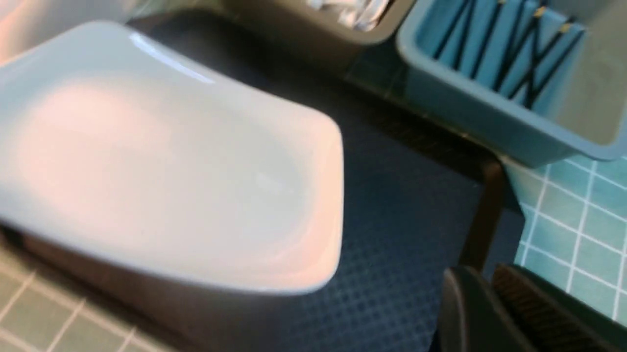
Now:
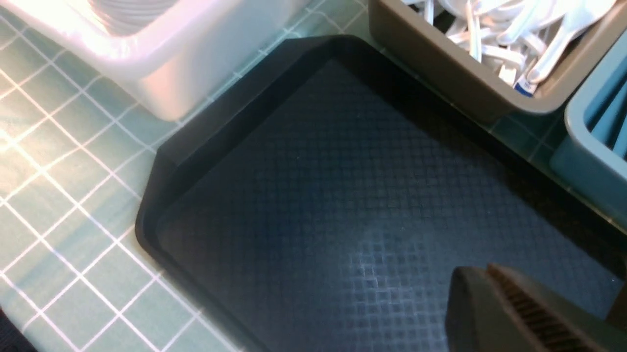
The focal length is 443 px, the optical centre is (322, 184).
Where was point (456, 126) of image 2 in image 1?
[316, 77]
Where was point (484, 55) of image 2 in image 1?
[324, 4]
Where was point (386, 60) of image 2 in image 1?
[238, 25]
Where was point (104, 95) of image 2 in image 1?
out of view
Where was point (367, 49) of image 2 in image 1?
[219, 18]
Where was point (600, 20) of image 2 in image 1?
out of view
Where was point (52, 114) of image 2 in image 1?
out of view
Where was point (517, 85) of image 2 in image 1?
[356, 27]
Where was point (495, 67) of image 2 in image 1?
[336, 14]
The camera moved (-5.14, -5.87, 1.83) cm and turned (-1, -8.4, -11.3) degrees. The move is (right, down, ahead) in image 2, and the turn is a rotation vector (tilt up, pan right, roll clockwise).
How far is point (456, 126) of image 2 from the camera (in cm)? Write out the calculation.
Match in image 1: (316, 77)
Lens distortion: small
With the camera's turn undone = (316, 77) rotated by (1, 8.4, 11.3) degrees = (403, 75)
Parallax in x = 403 - 456 = -53 px
Pixels from centre = 403 - 322 = 81 px
Depth = (focal length × move right - pixels from centre × move ahead) / parallax = (443 × (-5.14) - 81 × 1.83) / (-53) = (-2277.02 - 148.23) / (-53) = -2425.25 / (-53) = 45.8 cm
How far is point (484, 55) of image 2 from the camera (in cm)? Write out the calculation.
Match in image 1: (324, 4)
Lens distortion: small
With the camera's turn undone = (324, 4) rotated by (1, 8.4, 11.3) degrees = (426, 2)
Parallax in x = 426 - 484 = -58 px
Pixels from centre = 426 - 322 = 104 px
Depth = (focal length × move right - pixels from centre × move ahead) / parallax = (443 × (-5.14) - 104 × 1.83) / (-58) = (-2277.02 - 190.32) / (-58) = -2467.34 / (-58) = 42.5 cm
